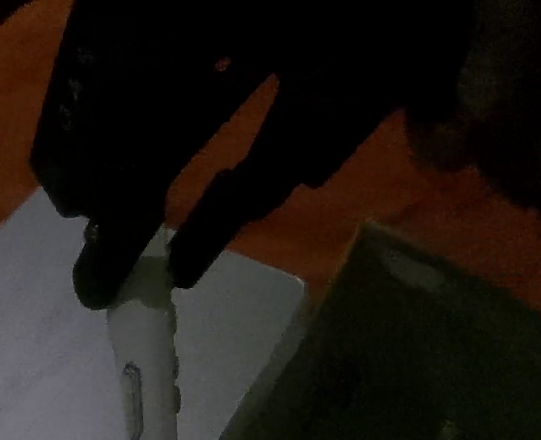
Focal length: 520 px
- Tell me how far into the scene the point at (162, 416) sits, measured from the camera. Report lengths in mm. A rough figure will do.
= 132
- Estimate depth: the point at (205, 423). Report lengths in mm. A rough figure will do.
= 268
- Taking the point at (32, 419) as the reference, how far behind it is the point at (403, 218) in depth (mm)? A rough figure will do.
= 155
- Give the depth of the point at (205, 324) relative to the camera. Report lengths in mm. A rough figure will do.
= 311
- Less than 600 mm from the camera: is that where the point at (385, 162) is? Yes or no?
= Yes.
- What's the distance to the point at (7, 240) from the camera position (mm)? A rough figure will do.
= 364
